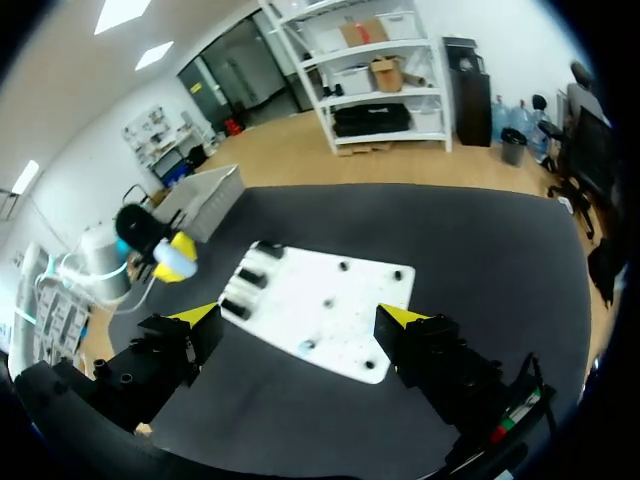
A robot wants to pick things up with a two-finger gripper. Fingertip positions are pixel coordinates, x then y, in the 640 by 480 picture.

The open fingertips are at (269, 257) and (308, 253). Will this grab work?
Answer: No

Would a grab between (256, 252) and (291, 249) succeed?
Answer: Yes

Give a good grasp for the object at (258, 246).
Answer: [[266, 261], [278, 243]]

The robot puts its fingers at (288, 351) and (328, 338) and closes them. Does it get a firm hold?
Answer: No

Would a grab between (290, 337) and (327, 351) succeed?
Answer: Yes

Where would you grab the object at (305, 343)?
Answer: [[291, 340], [324, 351]]

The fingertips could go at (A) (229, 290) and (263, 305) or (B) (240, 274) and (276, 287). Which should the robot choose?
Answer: B

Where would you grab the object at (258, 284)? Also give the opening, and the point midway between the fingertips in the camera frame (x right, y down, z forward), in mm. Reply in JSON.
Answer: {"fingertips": [[250, 291], [262, 271]], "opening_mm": 41, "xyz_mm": [-84, 80, 342]}

